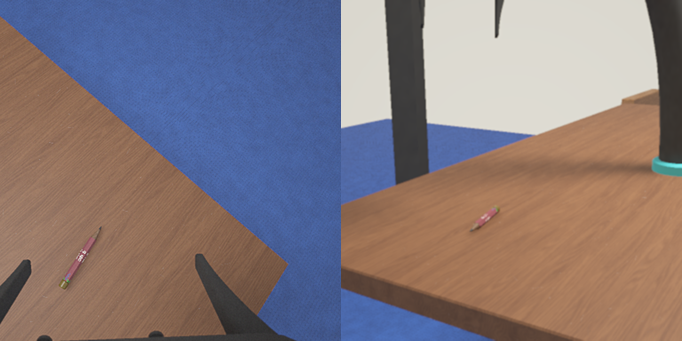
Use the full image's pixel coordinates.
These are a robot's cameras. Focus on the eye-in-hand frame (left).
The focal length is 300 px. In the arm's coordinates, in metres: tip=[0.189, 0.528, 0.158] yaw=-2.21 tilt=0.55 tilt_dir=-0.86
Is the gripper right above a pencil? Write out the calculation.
Pencil: pixel (79, 260)
Going straight down, the gripper lands at: (99, 275)
Offset right in the picture ≈ -0.027 m
Offset up in the picture ≈ 0.021 m
Picture right, in the arm's axes = (cos(yaw), sin(yaw)) = (cos(-2.21), sin(-2.21)) = (-0.597, -0.803)
Picture up, in the arm's axes = (-sin(yaw), cos(yaw)) = (0.803, -0.597)
Move = offset right × picture right + offset up × picture up = -0.027 × (-0.597, -0.803) + 0.021 × (0.803, -0.597) = (0.033, 0.009) m
Goal = tip + move = (0.189, 0.528) + (0.033, 0.009) = (0.222, 0.537) m
Length of the move = √(0.033² + 0.009²) = 0.034 m
Lined up (within 0.02 m)? 0.034 ≥ 0.02, so no
